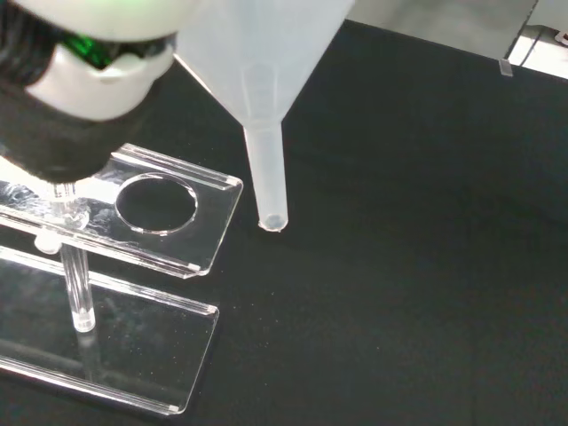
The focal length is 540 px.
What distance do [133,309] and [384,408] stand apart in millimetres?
222

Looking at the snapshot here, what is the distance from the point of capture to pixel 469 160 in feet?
2.210

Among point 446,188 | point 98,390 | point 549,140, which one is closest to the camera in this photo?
point 98,390

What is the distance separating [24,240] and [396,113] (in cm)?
46.4

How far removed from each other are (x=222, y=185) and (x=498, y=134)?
20.24 inches

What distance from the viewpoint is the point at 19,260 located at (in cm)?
46.4

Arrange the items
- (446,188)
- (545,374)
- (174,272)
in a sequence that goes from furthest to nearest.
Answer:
(446,188) → (545,374) → (174,272)

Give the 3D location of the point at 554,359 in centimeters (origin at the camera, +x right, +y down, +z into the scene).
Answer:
(24.8, 13.6, 50.7)

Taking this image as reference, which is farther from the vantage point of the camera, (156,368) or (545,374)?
(545,374)

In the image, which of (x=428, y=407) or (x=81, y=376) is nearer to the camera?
(x=81, y=376)

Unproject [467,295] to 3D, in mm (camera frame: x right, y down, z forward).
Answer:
(178, 80, 536)

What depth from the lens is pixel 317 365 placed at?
18.05 inches

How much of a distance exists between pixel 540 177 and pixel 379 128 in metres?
0.208

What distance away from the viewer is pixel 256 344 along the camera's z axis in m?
0.460

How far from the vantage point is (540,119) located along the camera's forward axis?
76.1cm

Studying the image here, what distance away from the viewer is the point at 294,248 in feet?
1.751

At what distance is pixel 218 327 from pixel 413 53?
54.2cm

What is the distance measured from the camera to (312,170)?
0.610m

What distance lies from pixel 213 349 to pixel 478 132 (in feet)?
1.520

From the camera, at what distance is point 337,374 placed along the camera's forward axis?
45.6 cm

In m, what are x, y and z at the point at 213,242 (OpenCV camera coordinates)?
(-0.040, 0.016, 0.299)

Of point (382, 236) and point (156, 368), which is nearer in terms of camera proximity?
point (156, 368)

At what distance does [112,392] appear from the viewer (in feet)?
1.340
